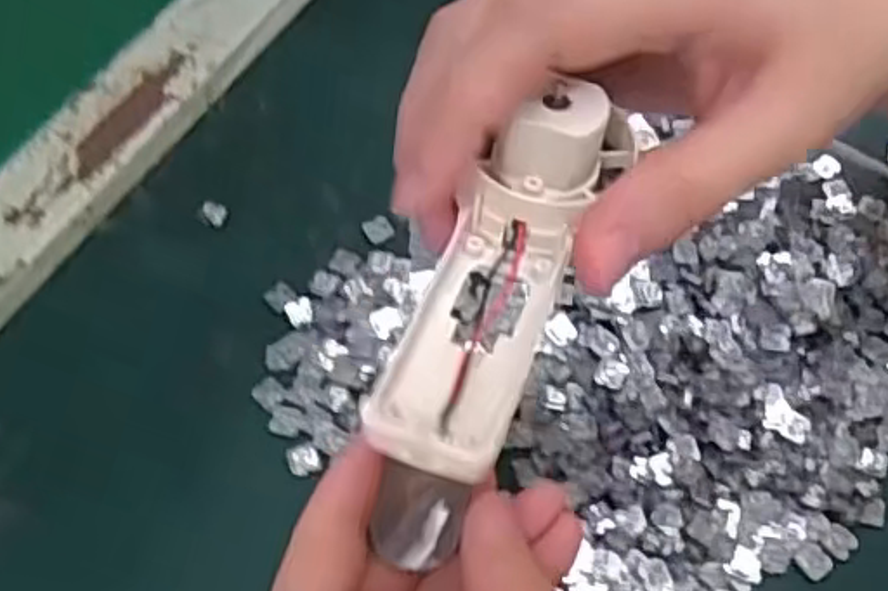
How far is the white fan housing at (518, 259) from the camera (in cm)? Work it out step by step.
Endpoints: (595, 84), (412, 468)
True span ≈ 8.4 cm
Span in the image = √((595 − 412)² + (468 − 84)²) = 425 px
Focal length ≈ 1000 px
Distance = focal length × true span / span in the image = 1000 × 8.4 / 425 = 19.8 cm
